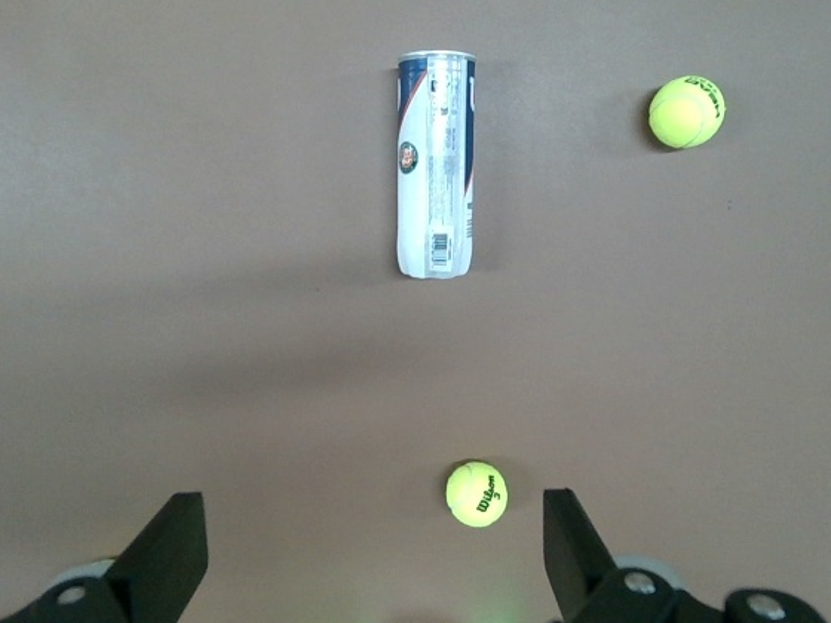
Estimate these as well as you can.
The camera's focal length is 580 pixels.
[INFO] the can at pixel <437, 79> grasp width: 2.7 inches
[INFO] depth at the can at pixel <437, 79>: 19.9 inches
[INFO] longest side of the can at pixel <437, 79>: 8.0 inches
